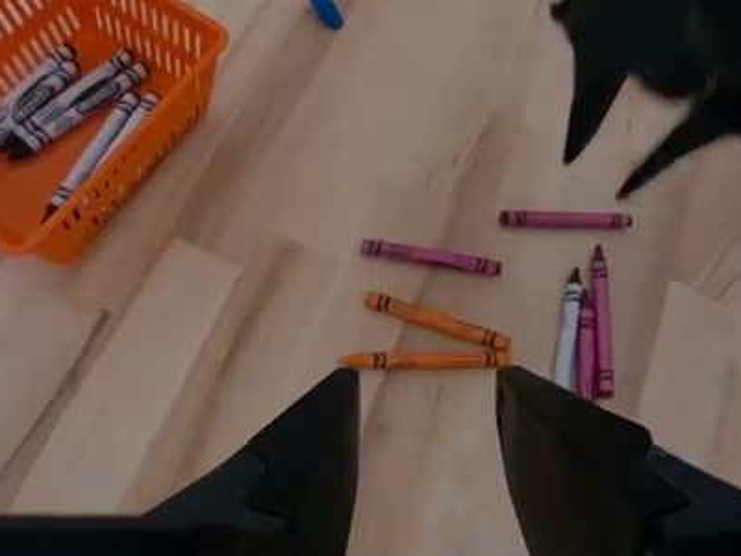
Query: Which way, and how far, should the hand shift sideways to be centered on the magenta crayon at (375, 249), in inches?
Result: left: 0.6 inches
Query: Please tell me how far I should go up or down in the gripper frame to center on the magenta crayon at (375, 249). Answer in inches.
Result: down: 1.4 inches
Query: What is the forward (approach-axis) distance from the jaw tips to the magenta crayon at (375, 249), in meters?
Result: roughly 0.227 meters
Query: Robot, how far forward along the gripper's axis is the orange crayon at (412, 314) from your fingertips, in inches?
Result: roughly 8.1 inches
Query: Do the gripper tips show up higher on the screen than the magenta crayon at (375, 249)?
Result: no
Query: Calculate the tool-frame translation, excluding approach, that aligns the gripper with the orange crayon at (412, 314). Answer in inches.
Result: right: 0.2 inches, down: 2.6 inches
